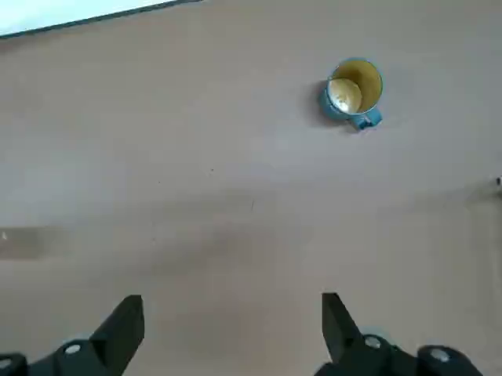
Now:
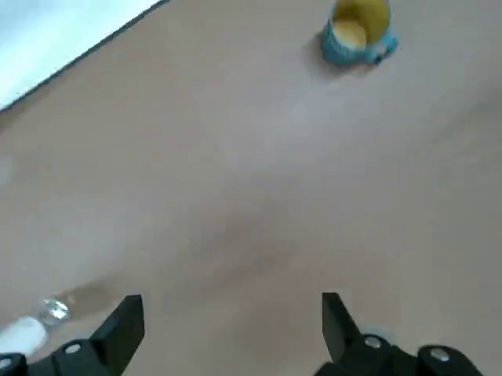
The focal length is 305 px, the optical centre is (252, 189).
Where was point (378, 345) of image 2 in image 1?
on the gripper
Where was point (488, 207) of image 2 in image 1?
[412, 290]
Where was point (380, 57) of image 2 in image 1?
[366, 125]
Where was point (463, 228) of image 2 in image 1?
[385, 300]
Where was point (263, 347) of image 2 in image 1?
[170, 345]
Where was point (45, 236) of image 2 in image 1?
[4, 170]
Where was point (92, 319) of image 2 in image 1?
[19, 263]
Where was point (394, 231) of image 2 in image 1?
[324, 281]
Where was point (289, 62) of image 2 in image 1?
[287, 98]
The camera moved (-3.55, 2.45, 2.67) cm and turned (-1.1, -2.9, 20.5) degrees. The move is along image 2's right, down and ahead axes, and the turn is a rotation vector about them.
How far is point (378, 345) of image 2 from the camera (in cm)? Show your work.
In image 1: it moves with the camera, so can't triangulate
Estimated depth ~ 9.3 cm
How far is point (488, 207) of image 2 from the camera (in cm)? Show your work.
In image 1: (412, 290)
Lens distortion: small
With the camera's turn undone = (412, 290) rotated by (1.1, 2.9, -20.5) degrees = (456, 220)
Shift in x = 456 - 488 = -32 px
Pixels from centre = 456 - 252 = 204 px
Depth = (focal length * move right - pixels from centre * move ahead) / shift = (305 * (-3.55) - 204 * 2.67) / (-32) = (-1082.75 - 544.68) / (-32) = -1627.43 / (-32) = 50.9 cm
